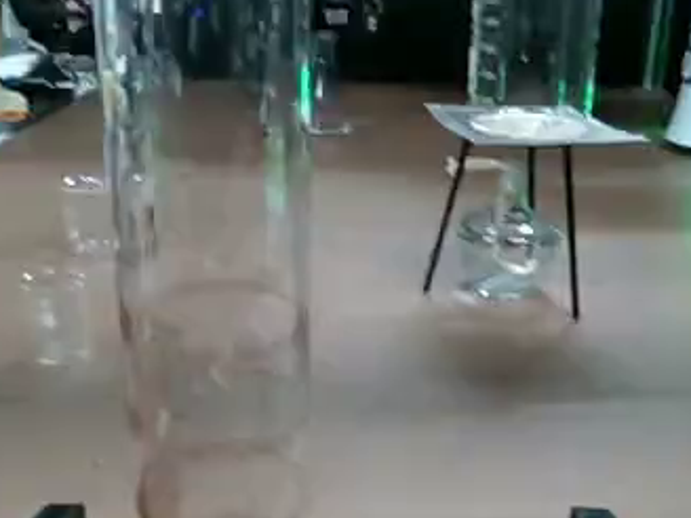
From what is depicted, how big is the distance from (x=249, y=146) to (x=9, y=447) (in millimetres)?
355

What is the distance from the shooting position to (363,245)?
28.46 inches

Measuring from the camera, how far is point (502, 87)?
55.8 centimetres

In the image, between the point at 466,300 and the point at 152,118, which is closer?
the point at 152,118

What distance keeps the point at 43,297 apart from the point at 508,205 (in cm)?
34.4

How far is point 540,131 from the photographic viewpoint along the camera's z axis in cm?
55.1

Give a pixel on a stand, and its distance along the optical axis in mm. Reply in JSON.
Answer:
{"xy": [531, 125], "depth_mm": 553}

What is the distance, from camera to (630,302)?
609 mm

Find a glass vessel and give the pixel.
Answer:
(510,253)

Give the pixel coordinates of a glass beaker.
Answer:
(536,30)

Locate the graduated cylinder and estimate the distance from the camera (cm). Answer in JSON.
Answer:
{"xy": [218, 344], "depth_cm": 12.6}

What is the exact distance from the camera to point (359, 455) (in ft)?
1.359

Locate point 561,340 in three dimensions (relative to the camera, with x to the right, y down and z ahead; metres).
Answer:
(0.145, 0.054, 0.544)

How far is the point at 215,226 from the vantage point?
0.394 feet

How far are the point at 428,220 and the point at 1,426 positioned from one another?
18.25 inches

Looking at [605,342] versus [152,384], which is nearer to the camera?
[152,384]

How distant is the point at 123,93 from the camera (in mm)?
114

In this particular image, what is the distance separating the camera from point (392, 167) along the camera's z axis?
3.298ft

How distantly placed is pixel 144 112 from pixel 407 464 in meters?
0.322

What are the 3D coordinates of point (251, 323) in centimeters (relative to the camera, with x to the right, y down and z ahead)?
(-1.4, 1.0, 12.6)

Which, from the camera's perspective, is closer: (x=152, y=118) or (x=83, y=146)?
(x=152, y=118)
